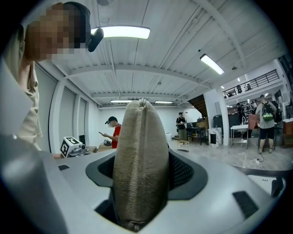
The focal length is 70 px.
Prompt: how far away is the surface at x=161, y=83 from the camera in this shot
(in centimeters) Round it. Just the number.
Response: 280

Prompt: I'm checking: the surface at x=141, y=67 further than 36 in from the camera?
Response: yep

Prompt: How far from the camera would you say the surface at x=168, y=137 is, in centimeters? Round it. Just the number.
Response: 475

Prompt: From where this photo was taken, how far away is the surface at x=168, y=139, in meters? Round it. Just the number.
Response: 4.73

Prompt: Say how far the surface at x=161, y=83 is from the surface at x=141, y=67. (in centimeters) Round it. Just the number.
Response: 130

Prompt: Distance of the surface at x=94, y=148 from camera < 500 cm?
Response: yep

